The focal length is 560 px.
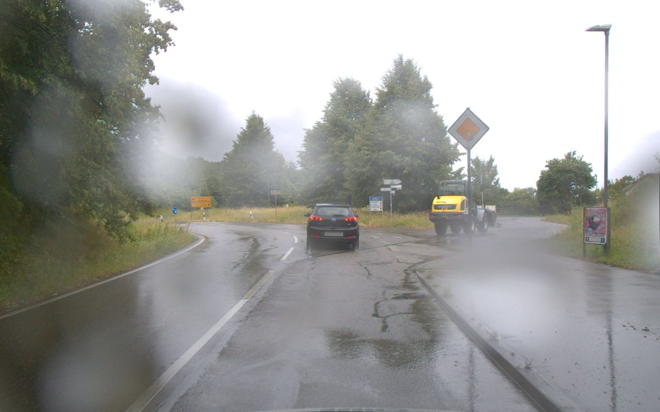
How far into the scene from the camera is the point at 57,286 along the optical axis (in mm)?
10007

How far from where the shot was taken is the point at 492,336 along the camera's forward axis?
20.5ft

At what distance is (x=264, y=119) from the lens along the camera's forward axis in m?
69.2

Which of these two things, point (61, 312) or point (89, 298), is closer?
point (61, 312)

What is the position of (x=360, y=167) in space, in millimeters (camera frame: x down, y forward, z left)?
(-2482, 40773, -1870)

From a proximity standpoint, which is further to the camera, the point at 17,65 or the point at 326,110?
the point at 326,110

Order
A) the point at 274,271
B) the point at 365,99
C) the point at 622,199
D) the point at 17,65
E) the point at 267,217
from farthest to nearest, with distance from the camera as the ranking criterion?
the point at 365,99 → the point at 267,217 → the point at 622,199 → the point at 274,271 → the point at 17,65

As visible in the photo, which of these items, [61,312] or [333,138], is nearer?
[61,312]

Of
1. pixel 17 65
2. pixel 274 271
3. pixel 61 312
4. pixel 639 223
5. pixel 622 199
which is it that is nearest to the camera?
pixel 61 312

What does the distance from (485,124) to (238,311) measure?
19.6 feet

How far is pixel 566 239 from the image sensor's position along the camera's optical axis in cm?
1783

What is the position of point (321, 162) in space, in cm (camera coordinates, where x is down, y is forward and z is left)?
(-352, 5049, 122)

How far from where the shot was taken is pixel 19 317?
7.74 m

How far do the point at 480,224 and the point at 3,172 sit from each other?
20.5m

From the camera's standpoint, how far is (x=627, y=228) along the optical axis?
15547mm

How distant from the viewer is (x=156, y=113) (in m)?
17.3

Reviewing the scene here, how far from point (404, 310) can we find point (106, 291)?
5427 millimetres

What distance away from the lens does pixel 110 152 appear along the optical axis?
562 inches

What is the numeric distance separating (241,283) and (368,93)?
42381 mm

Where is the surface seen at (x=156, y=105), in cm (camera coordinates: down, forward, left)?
(-293, 1749, 564)

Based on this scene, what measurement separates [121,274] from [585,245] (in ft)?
38.9

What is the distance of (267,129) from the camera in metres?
69.6

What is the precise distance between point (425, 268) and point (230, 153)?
57693mm
